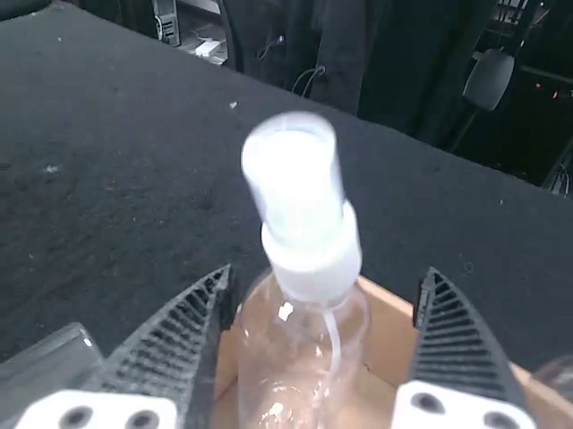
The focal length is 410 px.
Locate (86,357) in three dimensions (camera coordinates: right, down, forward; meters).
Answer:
(-0.092, 0.070, 0.193)

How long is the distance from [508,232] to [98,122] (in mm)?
313

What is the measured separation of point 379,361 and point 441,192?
145 millimetres

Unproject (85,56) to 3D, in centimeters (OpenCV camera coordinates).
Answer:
(-19.4, -15.2, 40.5)

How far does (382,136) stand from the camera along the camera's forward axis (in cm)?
33.1

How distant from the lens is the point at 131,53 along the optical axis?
0.414 m

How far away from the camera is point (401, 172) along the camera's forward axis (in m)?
0.302

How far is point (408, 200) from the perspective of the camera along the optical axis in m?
0.281

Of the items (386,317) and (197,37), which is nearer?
(386,317)

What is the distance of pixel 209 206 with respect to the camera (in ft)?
0.874

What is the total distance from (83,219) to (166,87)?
0.544 feet

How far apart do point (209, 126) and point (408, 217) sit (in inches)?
6.75

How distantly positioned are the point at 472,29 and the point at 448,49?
39 millimetres

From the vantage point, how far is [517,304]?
22.8cm

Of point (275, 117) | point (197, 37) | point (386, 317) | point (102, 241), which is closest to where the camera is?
point (386, 317)

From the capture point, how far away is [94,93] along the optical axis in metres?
0.358

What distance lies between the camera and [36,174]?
0.280 metres

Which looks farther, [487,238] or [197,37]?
[197,37]

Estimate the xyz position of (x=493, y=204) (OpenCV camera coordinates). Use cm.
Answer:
(14.8, -0.4, 28.4)

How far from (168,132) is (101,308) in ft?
0.516

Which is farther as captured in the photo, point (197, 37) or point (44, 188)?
point (197, 37)

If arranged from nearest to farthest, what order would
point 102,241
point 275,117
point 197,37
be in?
point 102,241, point 275,117, point 197,37

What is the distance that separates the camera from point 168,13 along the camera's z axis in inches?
63.33
